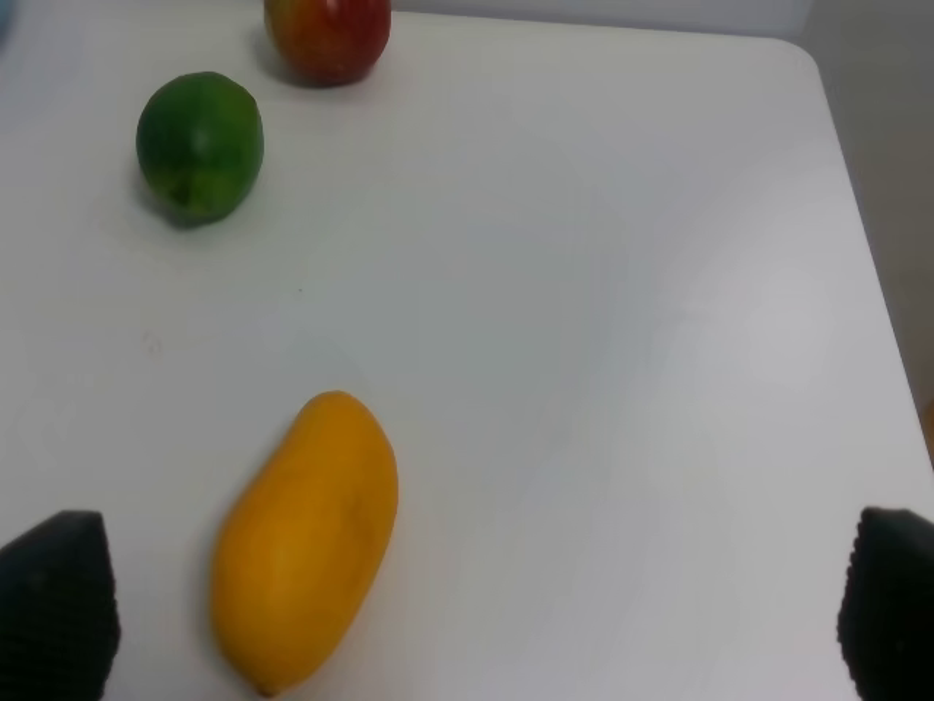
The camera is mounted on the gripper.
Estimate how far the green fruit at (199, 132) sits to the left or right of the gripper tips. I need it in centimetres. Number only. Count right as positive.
-12.7
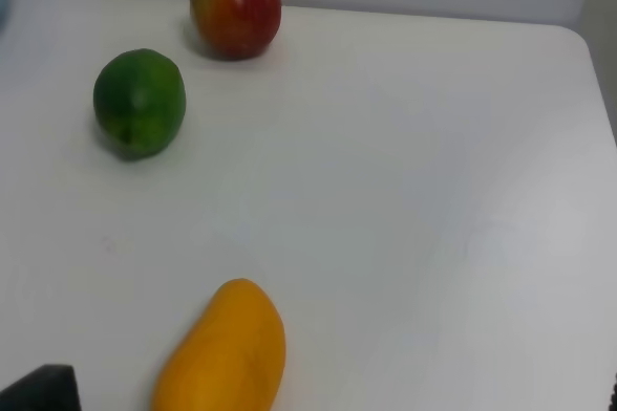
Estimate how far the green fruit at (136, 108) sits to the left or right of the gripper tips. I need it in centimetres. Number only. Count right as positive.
-13.2
